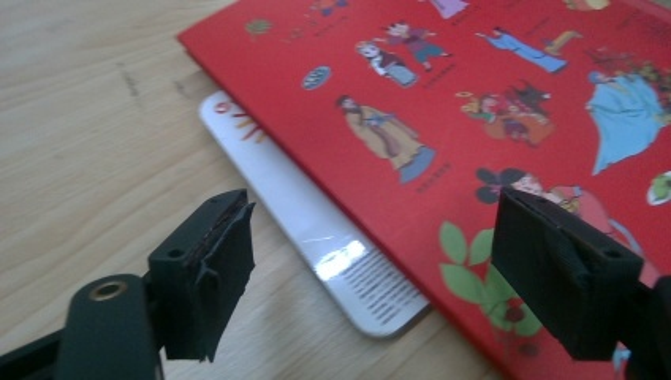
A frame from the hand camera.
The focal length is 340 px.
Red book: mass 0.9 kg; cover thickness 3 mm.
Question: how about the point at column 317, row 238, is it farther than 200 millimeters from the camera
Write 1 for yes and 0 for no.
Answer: 0

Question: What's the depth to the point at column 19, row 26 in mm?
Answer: Approximately 205 millimeters.

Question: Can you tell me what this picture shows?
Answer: It shows a red book with colourful illustrated figures on its cover, lying partly over a white, round-cornered item on a wooden surface, with my black gripper fingers in the foreground.

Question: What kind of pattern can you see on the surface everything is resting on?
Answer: Wood grain

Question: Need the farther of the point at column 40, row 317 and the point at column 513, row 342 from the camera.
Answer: The point at column 40, row 317 sits farther back.

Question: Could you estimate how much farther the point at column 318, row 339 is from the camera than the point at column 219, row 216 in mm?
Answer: Around 41 millimeters, I think.

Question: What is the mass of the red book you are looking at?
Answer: The red book has a mass of 0.9 kg.

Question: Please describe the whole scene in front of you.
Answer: My two black gripper fingers reach in from the bottom of the view, over a light wooden surface. A red book decorated with cartoon people and a green-leaved plant takes up much of the right side. A shiny white item with rounded corners sticks out from under the book's edge.

